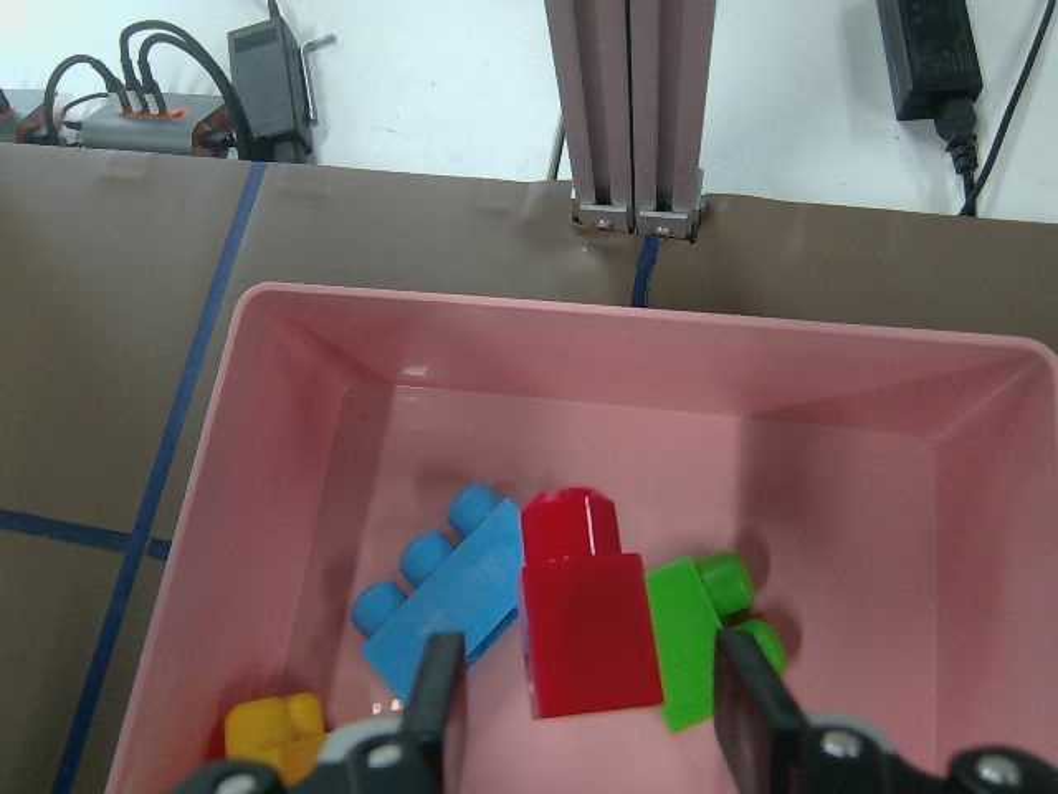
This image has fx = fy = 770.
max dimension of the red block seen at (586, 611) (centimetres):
5.4
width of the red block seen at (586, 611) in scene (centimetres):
3.0
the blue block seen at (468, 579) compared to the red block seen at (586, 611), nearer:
red block
